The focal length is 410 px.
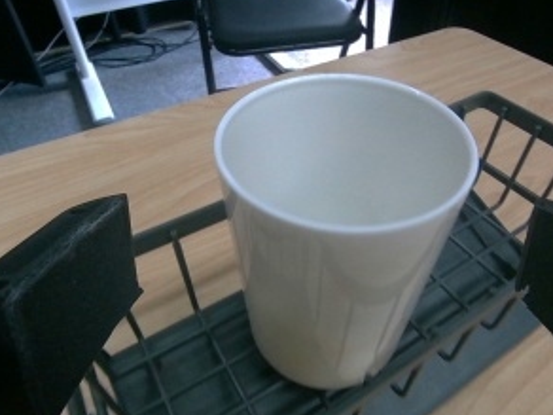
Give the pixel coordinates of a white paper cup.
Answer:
(341, 220)

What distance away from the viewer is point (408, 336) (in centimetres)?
20.6

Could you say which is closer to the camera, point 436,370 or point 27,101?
point 436,370

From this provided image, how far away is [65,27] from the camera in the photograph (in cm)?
146.7

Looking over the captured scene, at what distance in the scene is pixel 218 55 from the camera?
175.1cm

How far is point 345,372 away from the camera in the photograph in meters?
0.150

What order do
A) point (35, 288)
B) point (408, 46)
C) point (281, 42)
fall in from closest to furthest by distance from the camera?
point (35, 288) → point (408, 46) → point (281, 42)

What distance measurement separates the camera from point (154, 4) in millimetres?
1873

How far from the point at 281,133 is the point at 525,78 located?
0.400 metres

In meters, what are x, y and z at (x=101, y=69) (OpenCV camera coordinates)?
(-0.730, -0.578, 1.722)

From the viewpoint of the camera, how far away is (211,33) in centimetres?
96.5

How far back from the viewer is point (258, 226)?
4.20 inches

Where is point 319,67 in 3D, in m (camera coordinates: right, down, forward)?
(0.048, -0.157, 0.455)

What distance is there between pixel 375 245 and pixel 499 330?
160mm

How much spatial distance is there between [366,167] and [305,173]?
23 millimetres

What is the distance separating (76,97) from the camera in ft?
5.168

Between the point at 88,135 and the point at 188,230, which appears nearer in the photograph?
the point at 188,230
